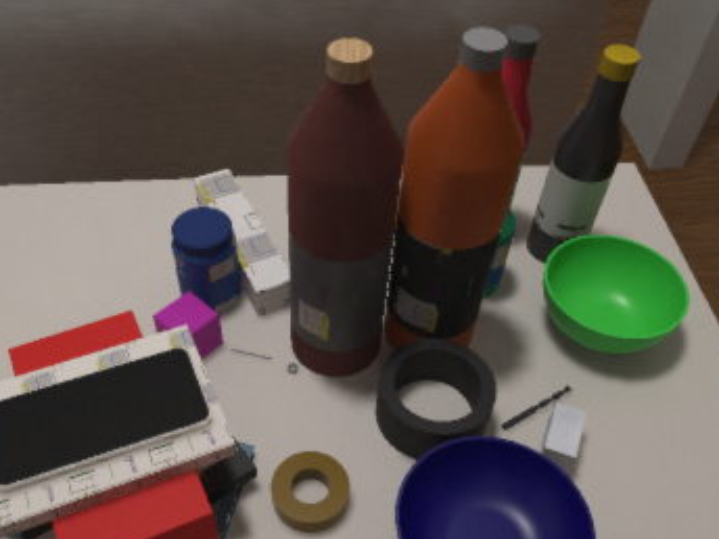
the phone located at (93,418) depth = 0.526 metres
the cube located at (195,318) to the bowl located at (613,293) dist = 0.425 metres
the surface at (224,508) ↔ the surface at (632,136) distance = 1.822 metres
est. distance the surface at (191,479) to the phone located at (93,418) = 0.083 metres
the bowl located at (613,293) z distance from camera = 0.793 metres
